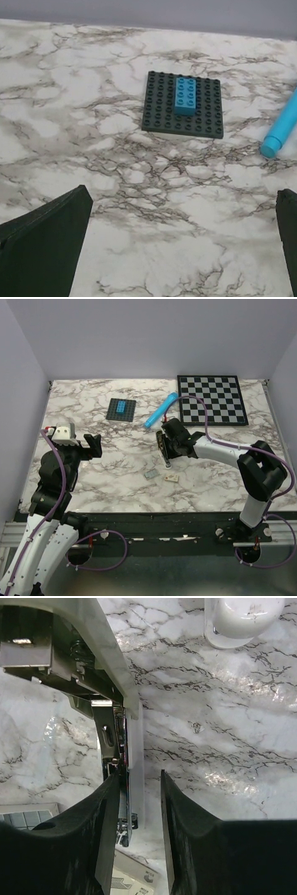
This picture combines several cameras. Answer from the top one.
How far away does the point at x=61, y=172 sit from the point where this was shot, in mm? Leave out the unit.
466
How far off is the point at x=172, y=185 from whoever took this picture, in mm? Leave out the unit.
461
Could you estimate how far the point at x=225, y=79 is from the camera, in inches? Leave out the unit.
23.5
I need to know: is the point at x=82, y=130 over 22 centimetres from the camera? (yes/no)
Yes.
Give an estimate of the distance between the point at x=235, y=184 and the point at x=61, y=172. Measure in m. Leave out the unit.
0.242
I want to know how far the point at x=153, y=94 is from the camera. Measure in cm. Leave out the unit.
54.8
